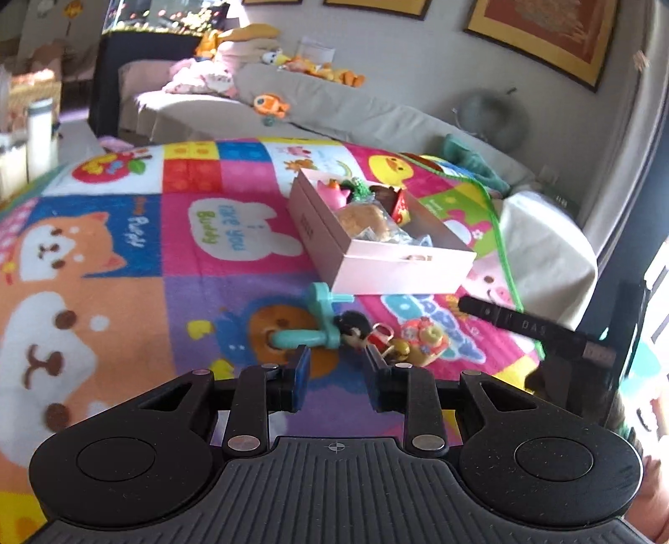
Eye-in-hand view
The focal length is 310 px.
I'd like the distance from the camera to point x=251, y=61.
about 1592 mm

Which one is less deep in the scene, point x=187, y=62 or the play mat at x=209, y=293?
the play mat at x=209, y=293

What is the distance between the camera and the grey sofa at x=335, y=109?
about 1355 mm

